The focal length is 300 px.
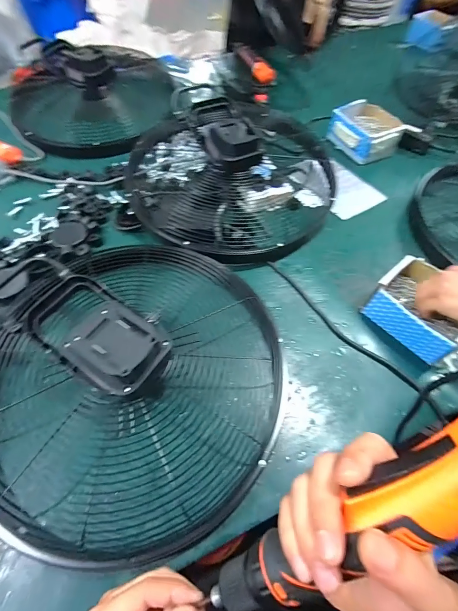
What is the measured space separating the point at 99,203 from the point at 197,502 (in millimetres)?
577

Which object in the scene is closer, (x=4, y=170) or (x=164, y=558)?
(x=164, y=558)

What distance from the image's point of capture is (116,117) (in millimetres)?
818

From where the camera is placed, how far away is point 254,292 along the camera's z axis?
53.8 cm

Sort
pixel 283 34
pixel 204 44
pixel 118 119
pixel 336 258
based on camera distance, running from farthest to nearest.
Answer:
pixel 204 44 → pixel 283 34 → pixel 118 119 → pixel 336 258

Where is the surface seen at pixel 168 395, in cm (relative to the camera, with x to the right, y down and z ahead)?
(-8.9, 13.2, 44.5)

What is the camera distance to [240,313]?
20.05 inches

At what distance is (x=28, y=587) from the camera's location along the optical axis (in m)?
0.334

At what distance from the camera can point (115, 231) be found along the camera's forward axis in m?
0.610

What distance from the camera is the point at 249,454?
394mm

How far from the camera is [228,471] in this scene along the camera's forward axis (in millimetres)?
390

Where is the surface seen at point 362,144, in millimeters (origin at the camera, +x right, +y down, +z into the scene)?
(313, -379, 714)

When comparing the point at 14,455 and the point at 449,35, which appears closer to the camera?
the point at 14,455

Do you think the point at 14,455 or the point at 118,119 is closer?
the point at 14,455

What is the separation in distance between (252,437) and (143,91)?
900 millimetres

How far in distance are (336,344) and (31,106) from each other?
912 mm

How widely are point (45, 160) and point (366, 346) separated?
79.6 centimetres

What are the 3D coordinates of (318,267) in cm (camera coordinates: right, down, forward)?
(16.8, -7.2, 57.0)

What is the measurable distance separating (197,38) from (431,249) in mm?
2373

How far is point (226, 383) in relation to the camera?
1.466 ft

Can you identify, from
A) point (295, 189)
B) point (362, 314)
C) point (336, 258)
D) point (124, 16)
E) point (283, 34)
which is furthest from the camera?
point (124, 16)

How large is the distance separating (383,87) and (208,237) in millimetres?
759

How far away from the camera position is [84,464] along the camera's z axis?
0.407 metres
